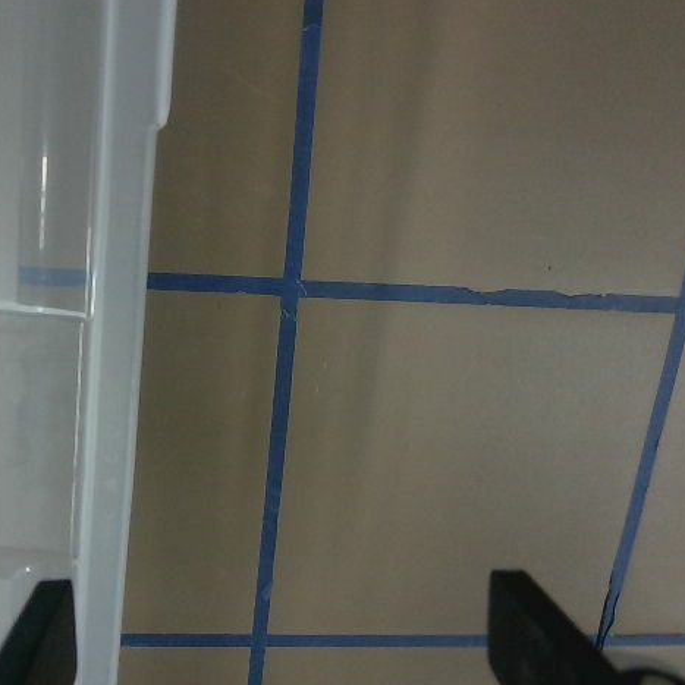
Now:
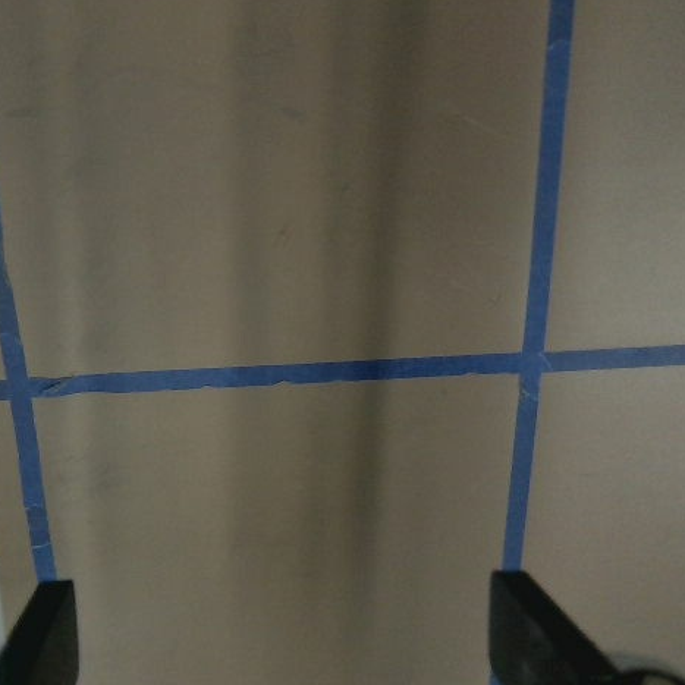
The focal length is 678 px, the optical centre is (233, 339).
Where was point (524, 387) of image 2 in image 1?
[285, 309]
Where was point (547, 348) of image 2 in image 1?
[303, 277]
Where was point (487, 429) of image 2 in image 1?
[255, 342]
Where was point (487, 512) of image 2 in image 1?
[255, 416]
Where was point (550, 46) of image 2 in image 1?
[303, 28]
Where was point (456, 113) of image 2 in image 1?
[229, 73]
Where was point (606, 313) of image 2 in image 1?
[351, 251]
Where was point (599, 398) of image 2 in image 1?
[346, 324]
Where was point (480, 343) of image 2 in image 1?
[249, 267]
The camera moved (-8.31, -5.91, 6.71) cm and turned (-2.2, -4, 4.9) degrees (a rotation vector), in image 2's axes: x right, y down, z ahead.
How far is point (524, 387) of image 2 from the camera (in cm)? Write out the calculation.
In image 1: (285, 309)
Lens distortion: small
With the camera's turn undone = (285, 309) rotated by (2.2, 4, -4.9) degrees = (329, 276)
Shift in x = 329 - 524 = -195 px
Pixels from centre = 329 - 233 = 96 px
Depth = (focal length · move right - pixels from centre · move ahead) / shift = (678 · (-8.31) - 96 · 6.71) / (-195) = (-5634.18 - 644.16) / (-195) = -6278.34 / (-195) = 32.2 cm
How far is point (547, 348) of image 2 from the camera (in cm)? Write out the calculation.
In image 1: (303, 277)
Lens distortion: small
With the camera's turn undone = (303, 277) rotated by (2.2, 4, -4.9) degrees = (345, 242)
Shift in x = 345 - 547 = -202 px
Pixels from centre = 345 - 233 = 112 px
Depth = (focal length · move right - pixels from centre · move ahead) / shift = (678 · (-8.31) - 112 · 6.71) / (-202) = (-5634.18 - 751.52) / (-202) = -6385.7 / (-202) = 31.6 cm
